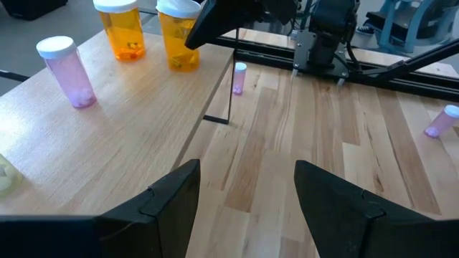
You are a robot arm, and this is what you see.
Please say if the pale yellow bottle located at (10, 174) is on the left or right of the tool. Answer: Left
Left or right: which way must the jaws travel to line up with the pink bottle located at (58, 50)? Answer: Left
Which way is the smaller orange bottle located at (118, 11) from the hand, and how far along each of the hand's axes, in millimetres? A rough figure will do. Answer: 128 mm to the left, 91 mm up, 170 mm forward
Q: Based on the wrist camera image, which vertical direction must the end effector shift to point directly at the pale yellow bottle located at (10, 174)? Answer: Down
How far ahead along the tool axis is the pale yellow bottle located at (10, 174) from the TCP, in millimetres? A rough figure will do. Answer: 47 mm
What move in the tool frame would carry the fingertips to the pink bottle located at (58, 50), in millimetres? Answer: 148 mm to the left, 53 mm up, 97 mm forward
